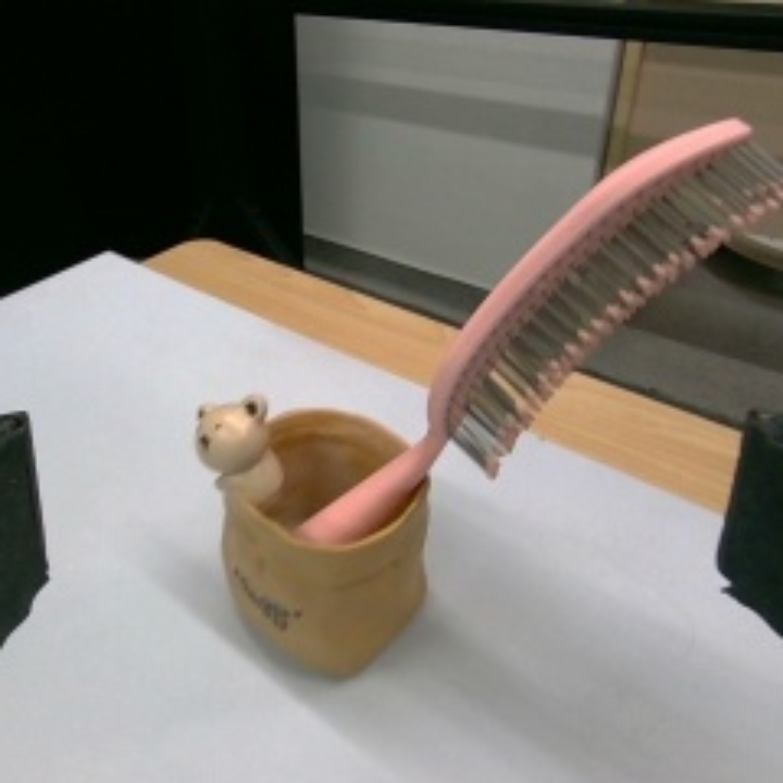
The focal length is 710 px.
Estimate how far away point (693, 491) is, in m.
0.370
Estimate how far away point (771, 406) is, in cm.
137.4
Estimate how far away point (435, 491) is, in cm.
35.5
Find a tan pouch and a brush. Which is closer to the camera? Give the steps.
Tan pouch: at (327, 598), depth ≈ 24.4 cm
Brush: at (693, 190), depth ≈ 18.2 cm
Depths: 18.2 < 24.4
Closer to the camera: brush
